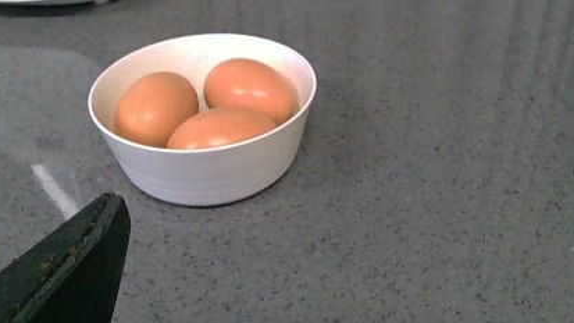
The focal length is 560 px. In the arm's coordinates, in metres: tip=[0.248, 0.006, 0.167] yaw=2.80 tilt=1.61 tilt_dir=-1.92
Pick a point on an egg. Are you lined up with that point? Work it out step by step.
Egg: pixel (249, 84)
Spot straight below the gripper: below the picture
Error right in the picture ~ -0.036 m
Error up in the picture ~ 0.192 m
Picture right, in the arm's axes = (cos(yaw), sin(yaw)) = (cos(2.80), sin(2.80)) = (-0.942, 0.335)
Picture up, in the arm's axes = (-sin(yaw), cos(yaw)) = (-0.335, -0.942)
Move = error right * picture right + error up * picture up = -0.036 * (-0.942, 0.335) + 0.192 * (-0.335, -0.942) = (-0.030, -0.193) m
Target = tip + move = (0.248, 0.006) + (-0.030, -0.193) = (0.218, -0.187) m
Distance to move = sqrt((-0.030)**2 + (-0.193)**2) = 0.195 m
Lined up (within 0.02 m)? 0.195 >= 0.02, so no
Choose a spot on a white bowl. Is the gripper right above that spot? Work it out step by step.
White bowl: pixel (216, 176)
Spot straight below the gripper: below the picture
Error right in the picture ~ -0.049 m
Error up in the picture ~ 0.128 m
Picture right, in the arm's axes = (cos(yaw), sin(yaw)) = (cos(2.80), sin(2.80)) = (-0.942, 0.335)
Picture up, in the arm's axes = (-sin(yaw), cos(yaw)) = (-0.335, -0.942)
Move = error right * picture right + error up * picture up = -0.049 * (-0.942, 0.335) + 0.128 * (-0.335, -0.942) = (0.003, -0.137) m
Target = tip + move = (0.248, 0.006) + (0.003, -0.137) = (0.251, -0.131) m
Distance to move = sqrt(0.003**2 + (-0.137)**2) = 0.137 m
Lined up (within 0.02 m)? 0.137 >= 0.02, so no
